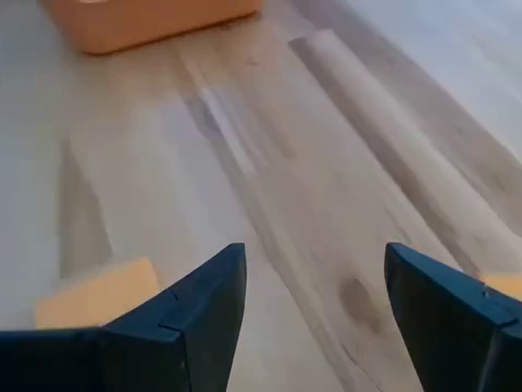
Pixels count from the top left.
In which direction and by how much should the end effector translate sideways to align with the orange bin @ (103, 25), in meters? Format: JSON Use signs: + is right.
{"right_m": -0.155}
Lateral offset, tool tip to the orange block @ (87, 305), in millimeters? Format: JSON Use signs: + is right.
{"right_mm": -115}
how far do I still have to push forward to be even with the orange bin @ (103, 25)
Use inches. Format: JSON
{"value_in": 8.3}
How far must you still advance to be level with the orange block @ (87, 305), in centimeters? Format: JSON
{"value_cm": 5.7}
